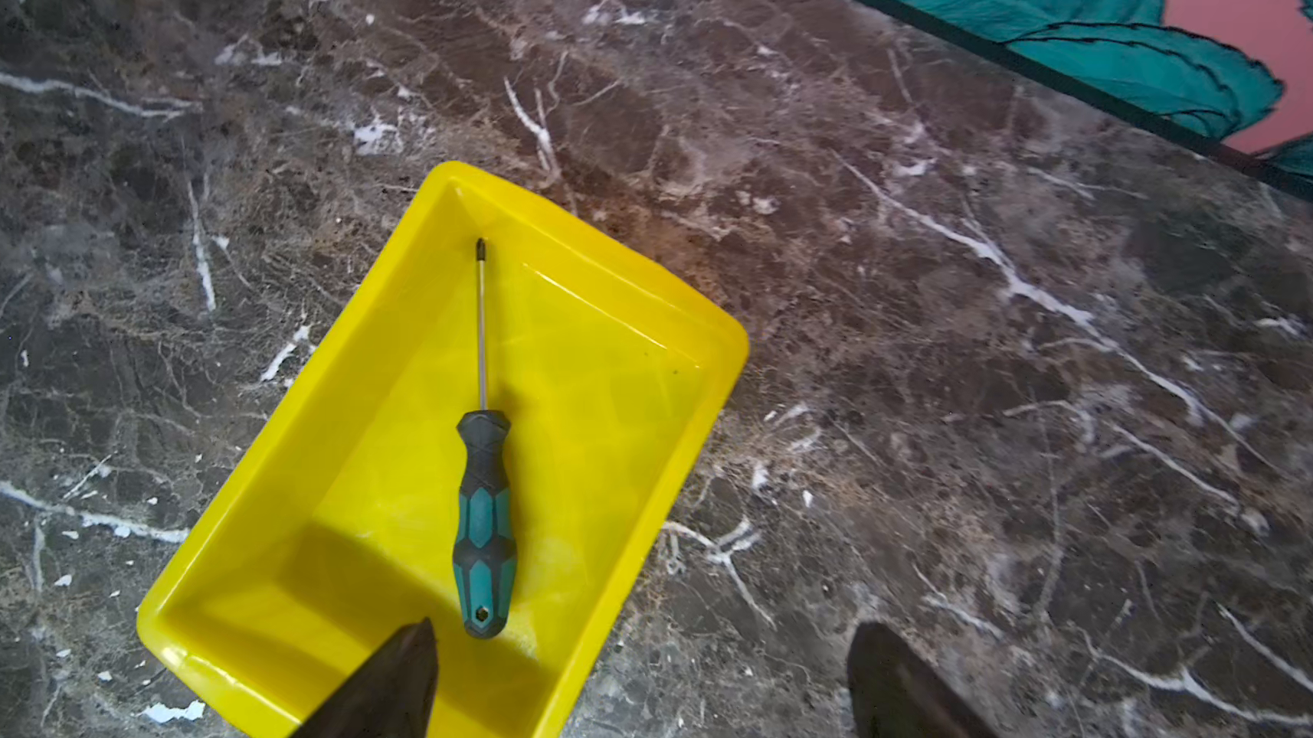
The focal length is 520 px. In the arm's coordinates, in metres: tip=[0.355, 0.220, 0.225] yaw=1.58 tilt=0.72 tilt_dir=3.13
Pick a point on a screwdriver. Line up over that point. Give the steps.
Screwdriver: at (483, 556)
Spot straight below the gripper: (625, 560)
Gap right in the image ≈ -0.071 m
Gap up in the image ≈ -0.002 m
Image right, in the arm's axes = (cos(yaw), sin(yaw)) = (cos(1.58), sin(1.58)) = (-0.009, 1.000)
Image up, in the arm's axes = (-sin(yaw), cos(yaw)) = (-1.000, -0.009)
Move = gap right × image right + gap up × image up = -0.071 × (-0.009, 1.000) + (-0.002) × (-1.000, -0.009) = (0.003, -0.071) m
Target = tip + move = (0.355, 0.220) + (0.003, -0.071) = (0.358, 0.149) m
Distance to move = √(0.003² + (-0.071)²) = 0.071 m
Lined up before moving (within 0.02 m)? 0.071 ≥ 0.02, so no
